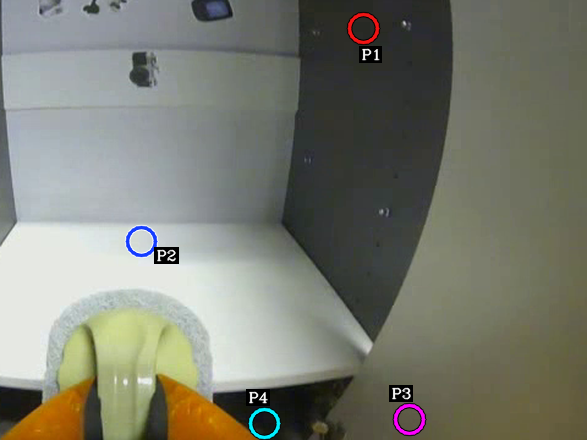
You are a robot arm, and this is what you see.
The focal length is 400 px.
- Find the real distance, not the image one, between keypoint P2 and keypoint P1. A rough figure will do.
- Straight line: 13 inches.
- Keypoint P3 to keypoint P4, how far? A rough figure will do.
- Somewhere around 9 inches.
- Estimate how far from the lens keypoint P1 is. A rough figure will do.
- Around 12 inches.
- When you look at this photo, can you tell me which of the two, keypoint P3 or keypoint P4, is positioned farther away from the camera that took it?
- keypoint P4
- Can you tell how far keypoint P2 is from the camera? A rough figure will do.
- Estimated at 16 inches.
